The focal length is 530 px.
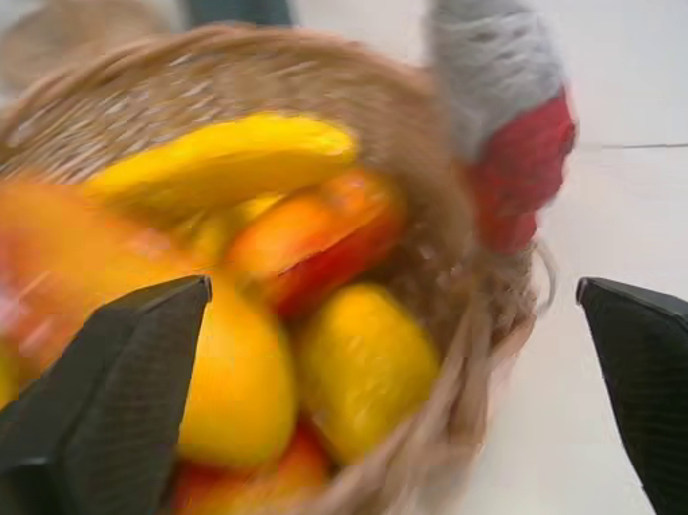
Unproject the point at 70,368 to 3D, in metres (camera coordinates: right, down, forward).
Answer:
(-0.033, 0.013, 0.065)

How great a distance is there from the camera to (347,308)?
19.6 cm

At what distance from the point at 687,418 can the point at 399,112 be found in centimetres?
17.5

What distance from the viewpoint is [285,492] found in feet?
0.541

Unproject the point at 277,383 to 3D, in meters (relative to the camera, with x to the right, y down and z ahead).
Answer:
(-0.021, 0.039, 0.166)

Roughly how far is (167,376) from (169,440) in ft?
0.035

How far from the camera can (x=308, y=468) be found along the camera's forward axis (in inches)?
6.83

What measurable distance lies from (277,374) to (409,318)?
0.060 m

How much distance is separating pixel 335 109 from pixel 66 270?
129mm

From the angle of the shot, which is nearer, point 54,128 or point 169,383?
point 169,383

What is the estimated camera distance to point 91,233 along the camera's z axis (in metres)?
0.173

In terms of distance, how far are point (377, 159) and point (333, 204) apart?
35 millimetres

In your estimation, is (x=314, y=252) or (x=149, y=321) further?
(x=314, y=252)

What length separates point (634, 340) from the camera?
0.262 ft

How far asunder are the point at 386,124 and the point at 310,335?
0.314 ft

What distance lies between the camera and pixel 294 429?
0.179 meters

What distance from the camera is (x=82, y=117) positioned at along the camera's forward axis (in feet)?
0.754

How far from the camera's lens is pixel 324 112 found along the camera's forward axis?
237 mm

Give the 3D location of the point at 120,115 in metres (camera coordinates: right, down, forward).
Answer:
(-0.099, -0.063, 0.236)

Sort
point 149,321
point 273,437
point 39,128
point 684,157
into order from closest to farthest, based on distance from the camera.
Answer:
point 149,321
point 273,437
point 39,128
point 684,157

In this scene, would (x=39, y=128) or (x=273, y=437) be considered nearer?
(x=273, y=437)

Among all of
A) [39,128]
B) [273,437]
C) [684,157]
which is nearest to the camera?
[273,437]

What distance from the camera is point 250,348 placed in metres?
0.163
